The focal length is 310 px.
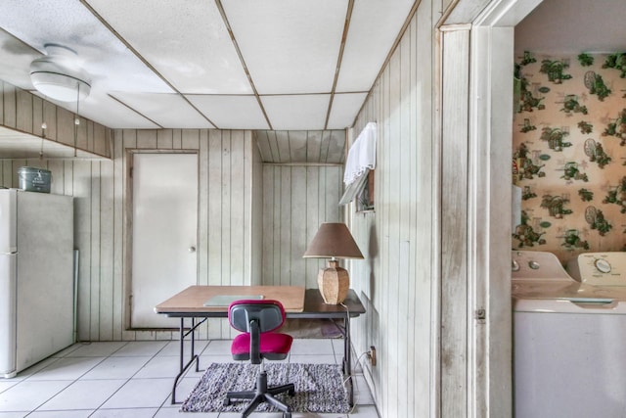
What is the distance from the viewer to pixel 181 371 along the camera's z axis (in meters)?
2.41

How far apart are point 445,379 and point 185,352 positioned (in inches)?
114

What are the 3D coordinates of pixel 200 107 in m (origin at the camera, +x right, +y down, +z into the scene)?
(-1.02, -0.92, 2.80)

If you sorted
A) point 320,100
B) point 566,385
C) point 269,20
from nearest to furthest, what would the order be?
point 566,385
point 269,20
point 320,100

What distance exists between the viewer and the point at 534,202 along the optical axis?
1.51 m

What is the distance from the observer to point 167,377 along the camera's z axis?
2.71 m

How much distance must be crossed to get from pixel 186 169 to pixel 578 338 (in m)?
3.63

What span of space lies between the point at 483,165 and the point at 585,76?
3.26 ft

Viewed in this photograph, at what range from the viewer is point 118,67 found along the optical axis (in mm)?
1976

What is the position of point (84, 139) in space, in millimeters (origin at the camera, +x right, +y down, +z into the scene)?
(-2294, -698, 3102)

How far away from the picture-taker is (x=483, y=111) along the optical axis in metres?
1.08

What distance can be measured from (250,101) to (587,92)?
221 cm

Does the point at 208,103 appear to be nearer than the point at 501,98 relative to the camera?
No

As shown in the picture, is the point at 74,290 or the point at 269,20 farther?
the point at 74,290

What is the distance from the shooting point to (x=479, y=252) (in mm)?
1093

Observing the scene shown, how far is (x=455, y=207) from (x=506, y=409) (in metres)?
0.72

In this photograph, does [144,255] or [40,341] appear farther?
[144,255]

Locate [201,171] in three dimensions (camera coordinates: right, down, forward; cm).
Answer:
(-128, -43, 357)

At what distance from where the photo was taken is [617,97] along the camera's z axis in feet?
4.95

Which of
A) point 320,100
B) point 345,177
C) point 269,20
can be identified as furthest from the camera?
point 345,177

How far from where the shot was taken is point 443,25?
112 cm

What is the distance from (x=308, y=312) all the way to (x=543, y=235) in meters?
1.50

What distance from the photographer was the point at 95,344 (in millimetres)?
3412
